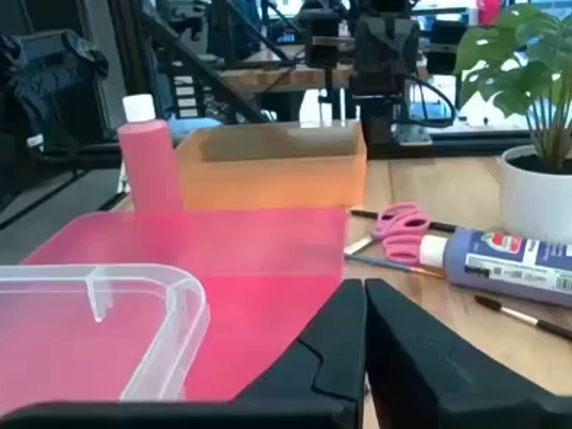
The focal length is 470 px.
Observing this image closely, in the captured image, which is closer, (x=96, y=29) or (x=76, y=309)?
(x=76, y=309)

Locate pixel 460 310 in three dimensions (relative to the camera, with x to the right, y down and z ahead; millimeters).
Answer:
(144, 79, 379)

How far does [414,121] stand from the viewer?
77.5cm

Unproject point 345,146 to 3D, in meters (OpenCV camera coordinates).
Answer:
(0.092, -0.105, 0.727)

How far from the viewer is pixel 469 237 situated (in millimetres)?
391

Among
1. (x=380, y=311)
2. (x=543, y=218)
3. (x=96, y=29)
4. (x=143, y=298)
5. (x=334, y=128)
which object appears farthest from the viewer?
(x=96, y=29)

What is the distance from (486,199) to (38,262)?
0.482 m

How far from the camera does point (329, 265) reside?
0.447 m

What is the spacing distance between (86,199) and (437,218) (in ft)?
9.631

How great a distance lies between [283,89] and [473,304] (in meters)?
1.433

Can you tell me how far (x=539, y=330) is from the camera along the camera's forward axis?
1.135 ft

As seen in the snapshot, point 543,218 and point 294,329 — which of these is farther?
point 543,218

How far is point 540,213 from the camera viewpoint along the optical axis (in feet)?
1.395

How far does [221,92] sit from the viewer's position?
2.423ft

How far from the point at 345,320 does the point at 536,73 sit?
0.391 meters

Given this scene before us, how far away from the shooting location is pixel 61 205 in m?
3.035

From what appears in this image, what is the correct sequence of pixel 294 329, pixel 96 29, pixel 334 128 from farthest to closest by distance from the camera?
pixel 96 29
pixel 334 128
pixel 294 329

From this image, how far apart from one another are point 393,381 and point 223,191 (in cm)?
52.9

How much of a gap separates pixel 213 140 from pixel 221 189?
0.164 m

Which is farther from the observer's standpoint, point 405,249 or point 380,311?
point 405,249

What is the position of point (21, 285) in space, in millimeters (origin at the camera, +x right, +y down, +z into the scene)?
(-102, 28, 193)

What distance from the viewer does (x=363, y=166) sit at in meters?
0.572

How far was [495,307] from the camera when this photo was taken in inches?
14.65
